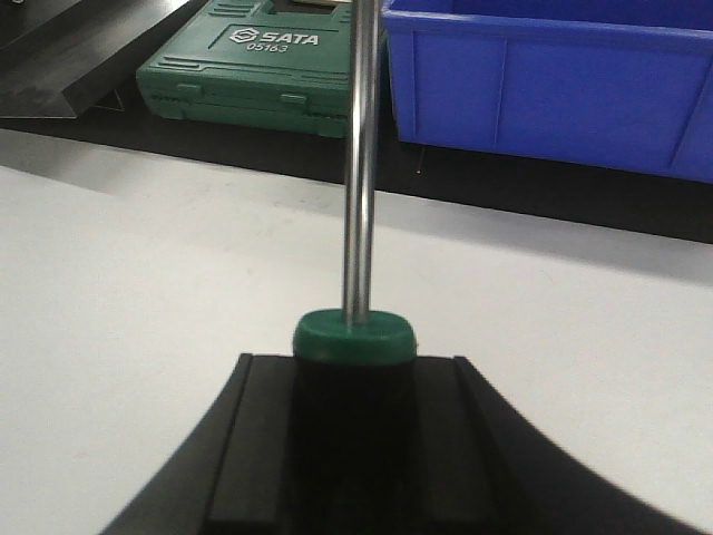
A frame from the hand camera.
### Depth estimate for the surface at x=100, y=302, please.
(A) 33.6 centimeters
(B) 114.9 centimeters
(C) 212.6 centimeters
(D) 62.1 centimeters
D

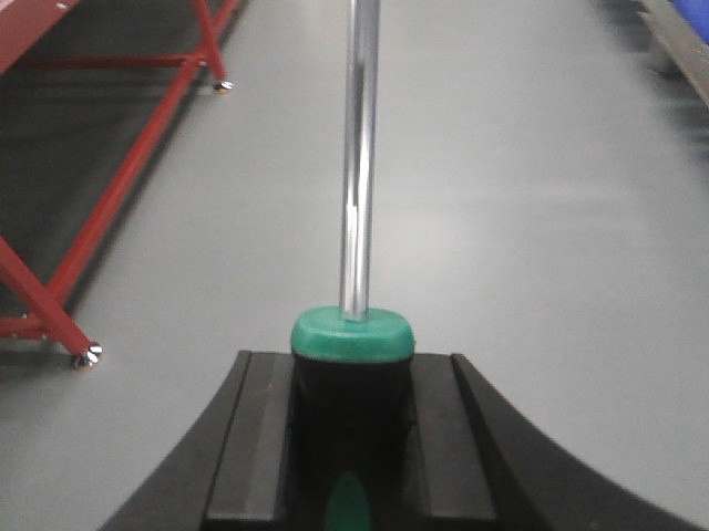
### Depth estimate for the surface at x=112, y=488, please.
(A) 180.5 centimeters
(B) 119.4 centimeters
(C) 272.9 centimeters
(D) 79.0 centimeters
B

